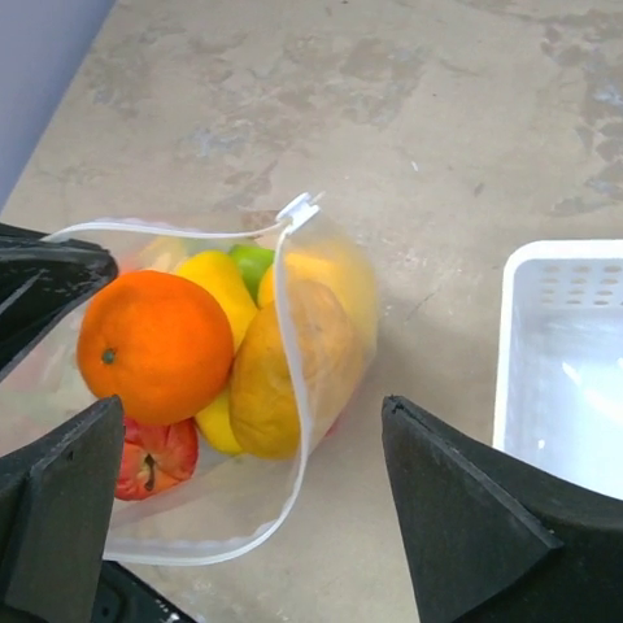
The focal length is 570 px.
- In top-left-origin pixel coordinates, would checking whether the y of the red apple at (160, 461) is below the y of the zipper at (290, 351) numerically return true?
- no
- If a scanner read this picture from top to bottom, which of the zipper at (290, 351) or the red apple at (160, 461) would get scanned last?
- the red apple
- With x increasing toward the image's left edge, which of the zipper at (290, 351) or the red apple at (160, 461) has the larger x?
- the red apple
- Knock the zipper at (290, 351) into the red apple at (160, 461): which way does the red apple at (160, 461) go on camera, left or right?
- left
